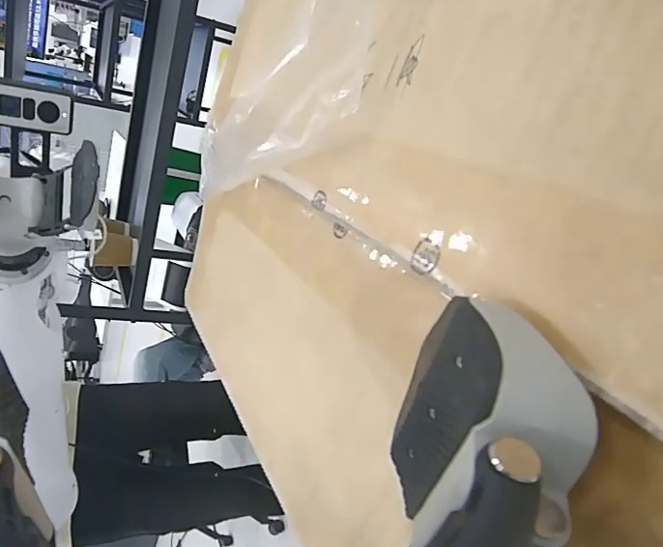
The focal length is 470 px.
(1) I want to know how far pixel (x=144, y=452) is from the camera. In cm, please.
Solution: 99.9
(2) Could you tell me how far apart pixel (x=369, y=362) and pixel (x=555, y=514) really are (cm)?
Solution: 7.7
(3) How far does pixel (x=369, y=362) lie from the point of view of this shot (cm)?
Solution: 15.5
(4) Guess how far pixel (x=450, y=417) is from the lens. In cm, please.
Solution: 8.8
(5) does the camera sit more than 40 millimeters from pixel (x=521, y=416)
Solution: yes
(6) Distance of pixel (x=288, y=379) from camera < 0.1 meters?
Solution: no
